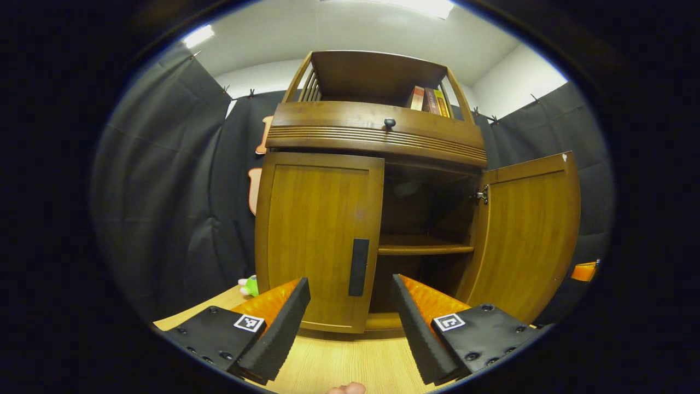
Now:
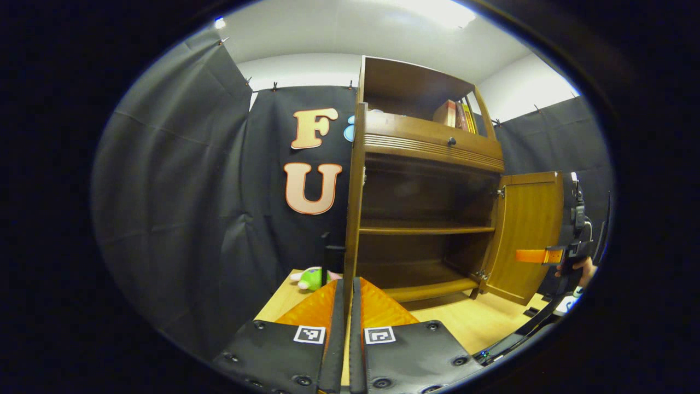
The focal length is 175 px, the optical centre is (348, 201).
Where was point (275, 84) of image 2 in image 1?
[252, 91]
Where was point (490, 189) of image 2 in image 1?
[469, 192]
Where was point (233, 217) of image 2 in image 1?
[201, 219]
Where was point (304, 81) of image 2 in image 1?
[280, 87]
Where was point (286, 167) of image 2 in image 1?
[250, 172]
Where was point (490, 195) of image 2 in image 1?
[470, 200]
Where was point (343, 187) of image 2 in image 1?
hidden
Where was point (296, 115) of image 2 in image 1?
[265, 120]
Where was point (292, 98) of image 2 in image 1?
[265, 104]
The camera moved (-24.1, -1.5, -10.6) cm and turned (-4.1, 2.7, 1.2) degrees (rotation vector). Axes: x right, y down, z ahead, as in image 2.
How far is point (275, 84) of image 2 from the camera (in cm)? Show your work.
Same point in image 1: (252, 91)
Lens distortion: too large to triangulate
Estimated depth ≈ 92.5 cm
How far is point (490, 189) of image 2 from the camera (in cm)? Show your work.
Same point in image 1: (469, 192)
Lens distortion: too large to triangulate
Estimated depth ≈ 52.1 cm
